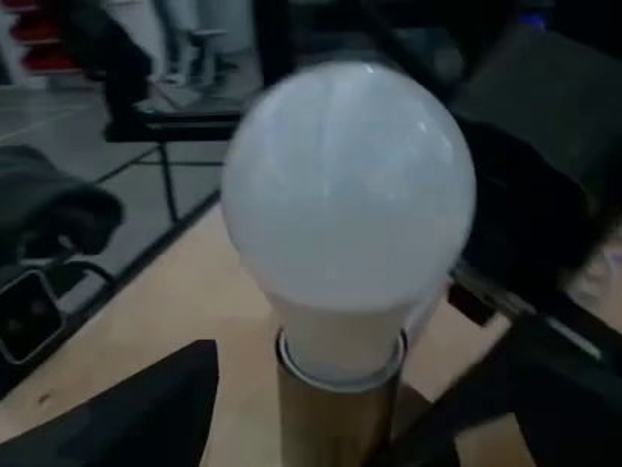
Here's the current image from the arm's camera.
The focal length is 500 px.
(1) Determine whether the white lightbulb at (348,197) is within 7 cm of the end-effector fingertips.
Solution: yes
